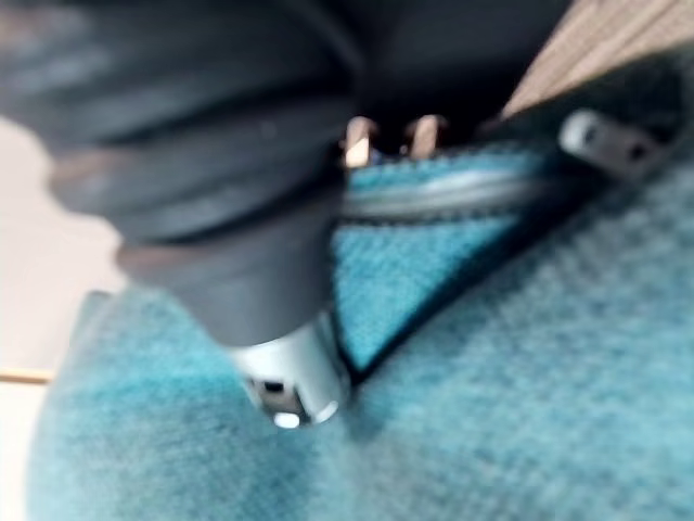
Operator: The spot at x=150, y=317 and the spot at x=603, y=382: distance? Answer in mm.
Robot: 105 mm
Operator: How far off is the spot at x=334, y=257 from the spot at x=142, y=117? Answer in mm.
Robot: 43 mm
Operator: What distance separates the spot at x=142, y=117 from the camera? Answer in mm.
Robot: 34 mm
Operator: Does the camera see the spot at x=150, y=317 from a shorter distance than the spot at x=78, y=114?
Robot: no
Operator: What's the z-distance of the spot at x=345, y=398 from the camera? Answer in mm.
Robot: 68 mm
